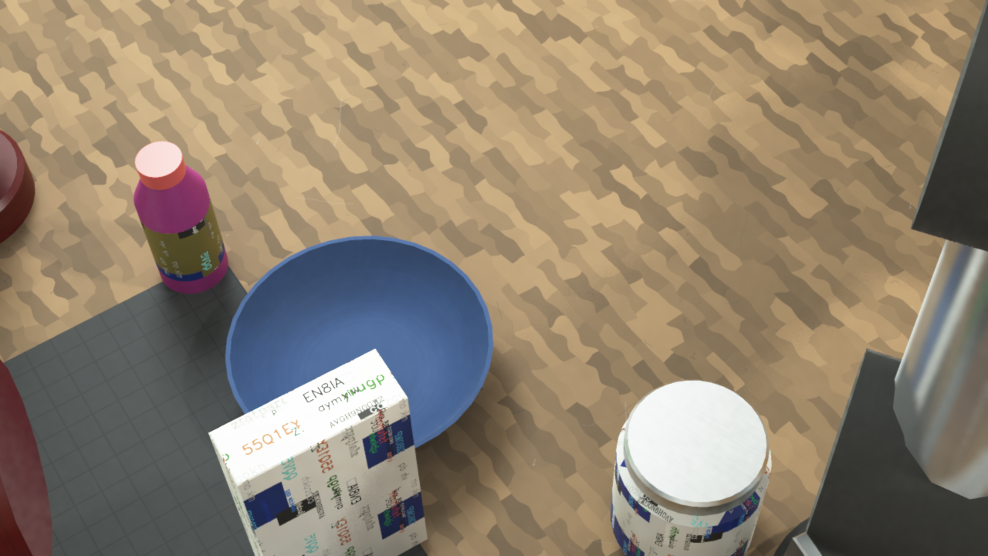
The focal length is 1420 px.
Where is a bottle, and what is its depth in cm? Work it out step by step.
Location: (178, 220)
Edge pixels: (143, 228), (212, 205)
Size in pixels = √((212 - 143)² + (228 - 205)²) = 73 px
True size ≈ 4.7 cm
Depth = focal length · true size / size in pixels = 1420 · 4.7 / 73 = 91.4 cm
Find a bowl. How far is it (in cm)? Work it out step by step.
Location: (359, 316)
Edge pixels: (238, 309), (490, 360)
Size in pixels = √((490 - 238)² + (360 - 309)²) = 257 px
True size ≈ 17.1 cm
Depth = focal length · true size / size in pixels = 1420 · 17.1 / 257 = 94.5 cm
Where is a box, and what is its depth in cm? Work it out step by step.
Location: (327, 467)
Edge pixels: (238, 508), (413, 442)
Size in pixels = √((413 - 238)² + (508 - 442)²) = 187 px
True size ≈ 10.1 cm
Depth = focal length · true size / size in pixels = 1420 · 10.1 / 187 = 76.7 cm
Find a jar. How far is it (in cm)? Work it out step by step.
Location: (689, 472)
Edge pixels: (614, 467), (770, 467)
Size in pixels = 770 - 614 = 156 px
True size ≈ 8.8 cm
Depth = focal length · true size / size in pixels = 1420 · 8.8 / 156 = 80.1 cm
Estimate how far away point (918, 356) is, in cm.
63.3
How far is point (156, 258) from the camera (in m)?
0.973
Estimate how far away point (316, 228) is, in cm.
102.6
